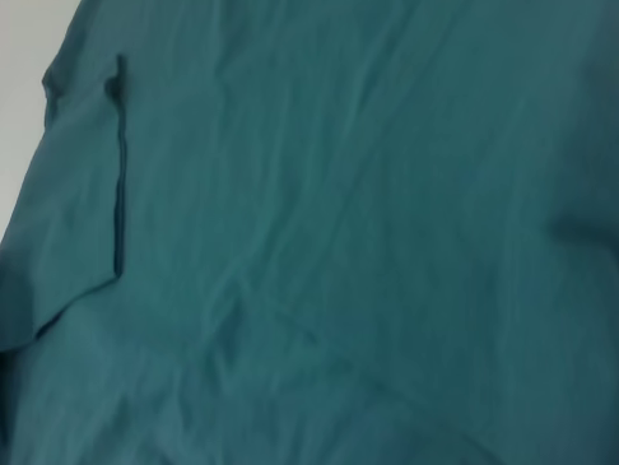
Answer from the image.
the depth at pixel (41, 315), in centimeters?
The camera sees pixel (41, 315) at a depth of 47.6 centimeters.
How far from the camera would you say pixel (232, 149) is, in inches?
Pixel (232, 149) sits 15.2 inches from the camera.
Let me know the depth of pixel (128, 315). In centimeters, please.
The camera is separated from pixel (128, 315) by 40.5 centimeters.
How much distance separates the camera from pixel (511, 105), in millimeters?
Pixel (511, 105) lies at roughly 262 millimeters from the camera.
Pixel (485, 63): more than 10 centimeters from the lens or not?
yes
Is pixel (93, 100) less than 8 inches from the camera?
no
